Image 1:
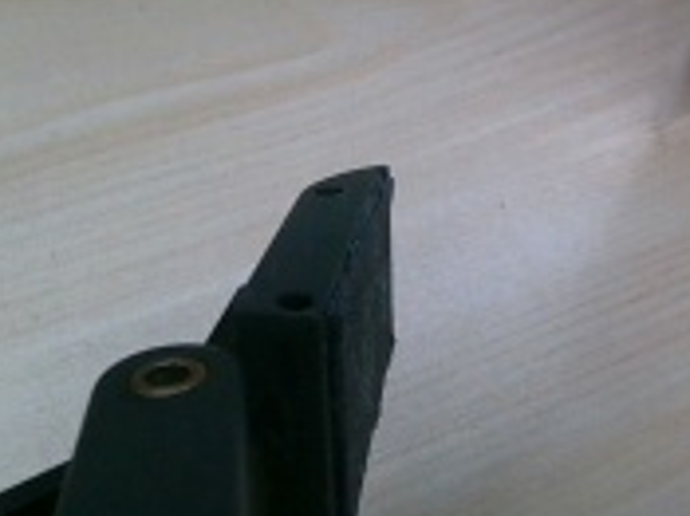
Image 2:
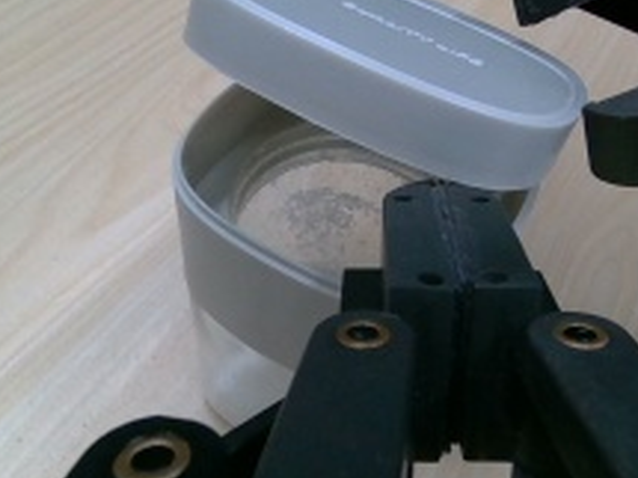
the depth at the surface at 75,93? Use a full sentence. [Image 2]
The range from the camera to the surface at 75,93 is 30.1 cm.
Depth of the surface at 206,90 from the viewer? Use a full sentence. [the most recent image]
Measured from the camera, the surface at 206,90 is 31.0 cm away.
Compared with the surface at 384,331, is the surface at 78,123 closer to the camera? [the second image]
nope
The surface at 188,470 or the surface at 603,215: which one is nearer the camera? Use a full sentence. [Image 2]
Of the two, the surface at 188,470 and the surface at 603,215, the one nearest the camera is the surface at 188,470.
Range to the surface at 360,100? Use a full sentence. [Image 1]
From where the picture was taken, the surface at 360,100 is about 16.8 cm away.
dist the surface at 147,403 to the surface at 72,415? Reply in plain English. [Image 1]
Straight-line distance, the surface at 147,403 to the surface at 72,415: 6.8 cm.
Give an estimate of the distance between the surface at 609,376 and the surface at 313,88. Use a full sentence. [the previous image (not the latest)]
The Euclidean distance from the surface at 609,376 to the surface at 313,88 measures 7.9 cm.
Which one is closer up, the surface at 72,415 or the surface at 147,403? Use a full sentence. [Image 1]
Of the surface at 72,415 and the surface at 147,403, nearest the camera position is the surface at 147,403.
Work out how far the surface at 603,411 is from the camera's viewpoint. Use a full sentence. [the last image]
The camera sees the surface at 603,411 at a depth of 5.9 cm.
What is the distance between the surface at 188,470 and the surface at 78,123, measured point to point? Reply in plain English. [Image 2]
Straight-line distance, the surface at 188,470 to the surface at 78,123: 25.6 cm.
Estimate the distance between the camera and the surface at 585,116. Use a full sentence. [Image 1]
The surface at 585,116 lies at roughly 16.7 cm from the camera.
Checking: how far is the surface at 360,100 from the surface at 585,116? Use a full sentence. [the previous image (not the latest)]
As the crow flies, the surface at 360,100 to the surface at 585,116 is 4.5 cm.
